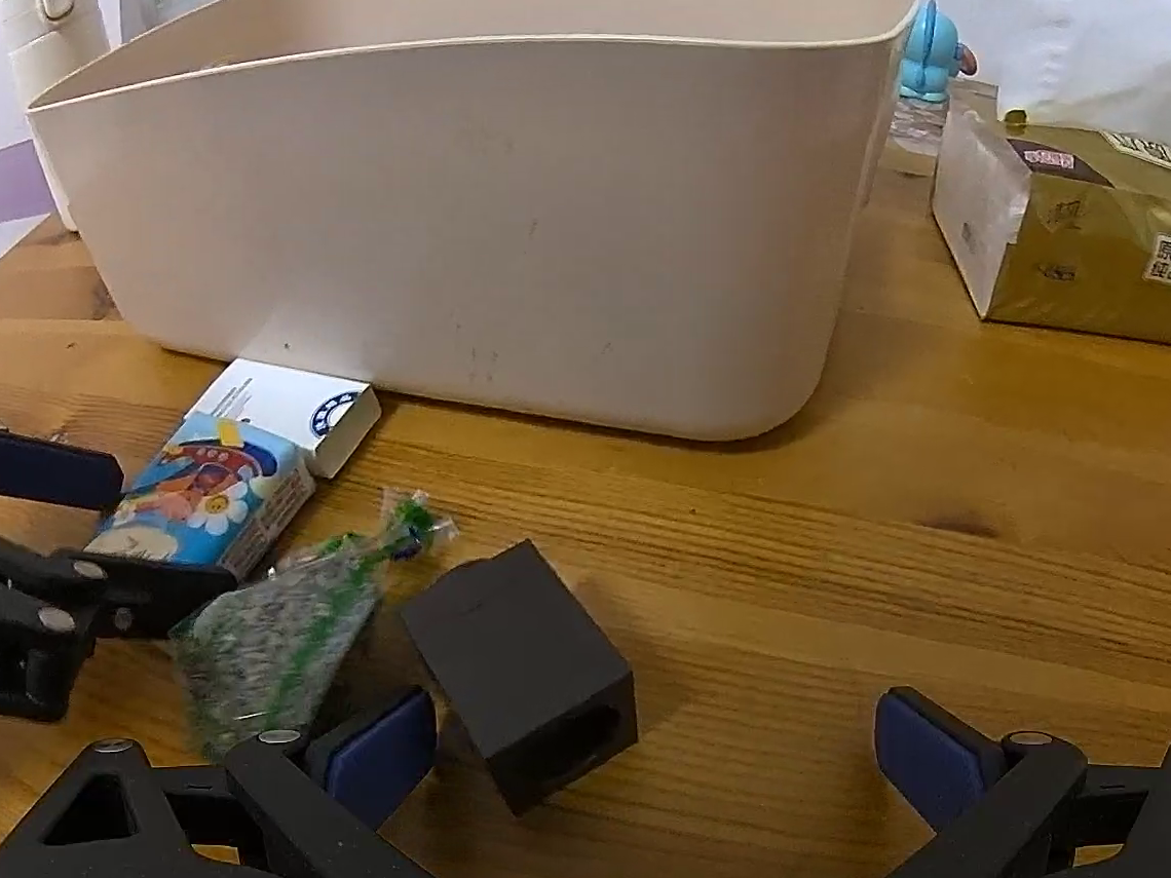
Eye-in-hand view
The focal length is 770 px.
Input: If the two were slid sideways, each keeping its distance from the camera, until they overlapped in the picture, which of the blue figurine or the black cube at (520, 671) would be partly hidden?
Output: the blue figurine
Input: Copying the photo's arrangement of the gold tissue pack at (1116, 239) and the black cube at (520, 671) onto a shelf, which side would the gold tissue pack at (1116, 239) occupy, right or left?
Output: right
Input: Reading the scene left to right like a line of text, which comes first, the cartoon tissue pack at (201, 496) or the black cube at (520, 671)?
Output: the cartoon tissue pack
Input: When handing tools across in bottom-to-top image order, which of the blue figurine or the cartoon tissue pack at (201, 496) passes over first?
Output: the cartoon tissue pack
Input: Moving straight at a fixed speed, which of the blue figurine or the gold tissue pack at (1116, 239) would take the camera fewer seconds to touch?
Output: the gold tissue pack
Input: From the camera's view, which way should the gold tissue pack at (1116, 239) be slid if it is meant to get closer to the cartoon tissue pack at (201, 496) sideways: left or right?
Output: left
